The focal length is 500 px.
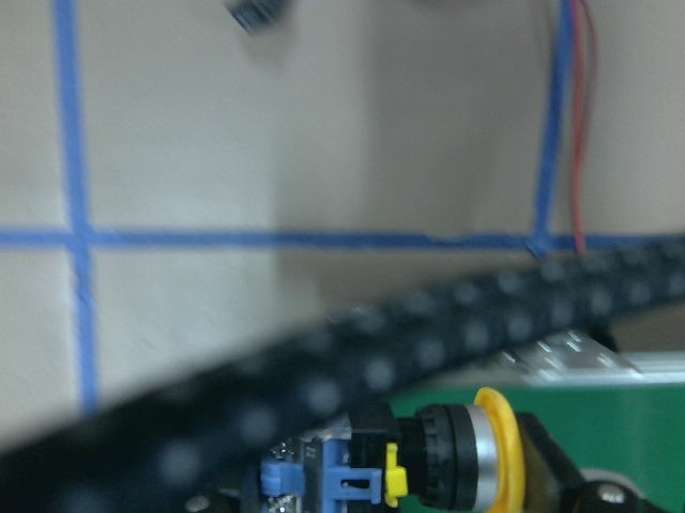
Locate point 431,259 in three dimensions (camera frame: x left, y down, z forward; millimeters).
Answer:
(-47, 0, 268)

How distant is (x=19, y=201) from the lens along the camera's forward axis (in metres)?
0.240

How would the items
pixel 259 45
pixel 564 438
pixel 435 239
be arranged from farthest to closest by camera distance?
pixel 435 239
pixel 259 45
pixel 564 438

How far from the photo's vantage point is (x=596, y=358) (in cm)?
22.9

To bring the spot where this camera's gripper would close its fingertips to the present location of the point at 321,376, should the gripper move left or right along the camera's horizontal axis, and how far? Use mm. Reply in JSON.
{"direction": "left", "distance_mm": 19}

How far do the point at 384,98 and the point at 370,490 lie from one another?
18.5 cm

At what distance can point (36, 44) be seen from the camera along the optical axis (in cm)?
22.7

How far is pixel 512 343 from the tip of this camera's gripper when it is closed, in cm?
8.9

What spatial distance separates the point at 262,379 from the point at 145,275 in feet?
0.467

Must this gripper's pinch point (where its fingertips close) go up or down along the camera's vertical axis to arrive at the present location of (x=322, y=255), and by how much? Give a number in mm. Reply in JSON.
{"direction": "up", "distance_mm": 59}

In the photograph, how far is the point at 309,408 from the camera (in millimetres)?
135

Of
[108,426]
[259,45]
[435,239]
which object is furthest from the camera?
[435,239]

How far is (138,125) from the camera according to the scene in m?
0.239

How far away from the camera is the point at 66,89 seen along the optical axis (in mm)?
232

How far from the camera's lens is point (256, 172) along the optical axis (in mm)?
249

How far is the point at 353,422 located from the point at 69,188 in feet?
0.614

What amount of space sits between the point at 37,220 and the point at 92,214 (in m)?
0.026

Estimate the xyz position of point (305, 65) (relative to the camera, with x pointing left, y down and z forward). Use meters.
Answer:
(0.019, -0.094, 0.240)

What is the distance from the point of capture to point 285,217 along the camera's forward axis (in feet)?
0.836

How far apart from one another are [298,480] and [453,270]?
17.6cm

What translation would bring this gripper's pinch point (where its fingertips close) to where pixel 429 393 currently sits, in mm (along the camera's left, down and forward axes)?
(-22, -2, 45)

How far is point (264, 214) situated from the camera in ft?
0.832

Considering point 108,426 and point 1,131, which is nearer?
point 108,426

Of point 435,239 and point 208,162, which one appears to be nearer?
point 208,162

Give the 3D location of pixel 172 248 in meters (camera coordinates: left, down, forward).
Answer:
(0.088, -0.005, 0.252)

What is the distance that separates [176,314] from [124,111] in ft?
0.340
